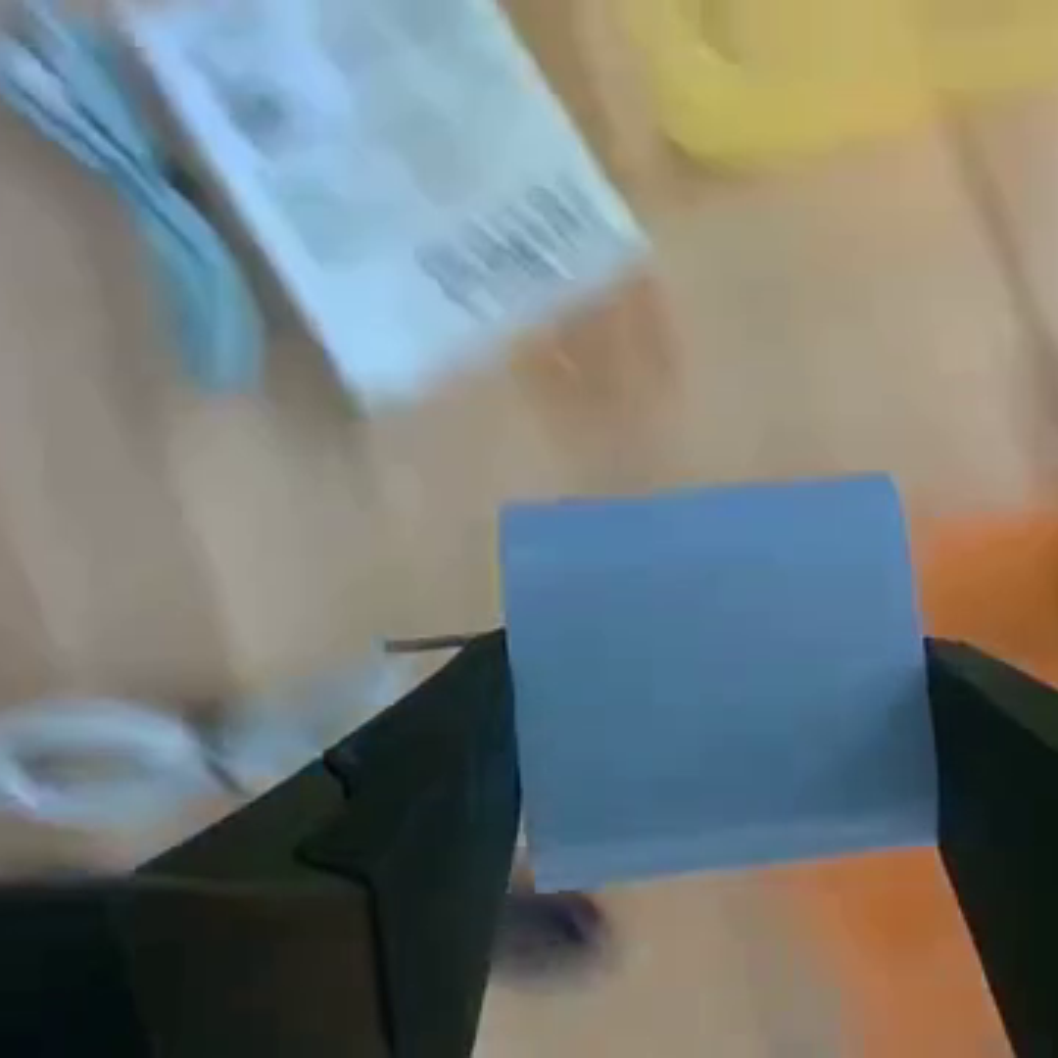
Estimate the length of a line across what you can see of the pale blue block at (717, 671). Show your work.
Real size ≈ 3.8 cm
Endpoints: (700, 487), (736, 865)
Apparent size = √((736 - 700)² + (865 - 487)²) = 380 px
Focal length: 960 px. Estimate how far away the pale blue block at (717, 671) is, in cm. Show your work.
Distance = focal length × real size / apparent size = 960 × 3.8 / 380 = 9.6 cm
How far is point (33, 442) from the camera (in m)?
0.238
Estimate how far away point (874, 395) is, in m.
0.262
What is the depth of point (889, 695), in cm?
9.8
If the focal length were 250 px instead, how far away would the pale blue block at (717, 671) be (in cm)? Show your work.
Distance = focal length × real size / apparent size = 250 × 3.8 / 380 = 2.5 cm
